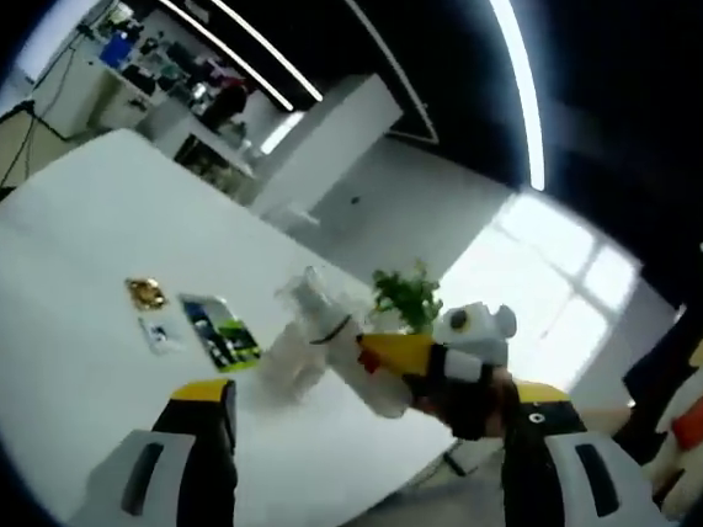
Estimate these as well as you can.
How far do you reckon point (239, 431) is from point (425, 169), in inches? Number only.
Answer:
142
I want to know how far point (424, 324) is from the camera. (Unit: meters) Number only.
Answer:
1.12
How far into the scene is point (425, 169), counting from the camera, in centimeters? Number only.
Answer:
333
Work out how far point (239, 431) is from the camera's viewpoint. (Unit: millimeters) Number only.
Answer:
257
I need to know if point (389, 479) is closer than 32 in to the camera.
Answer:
yes
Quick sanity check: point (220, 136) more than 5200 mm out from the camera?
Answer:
no
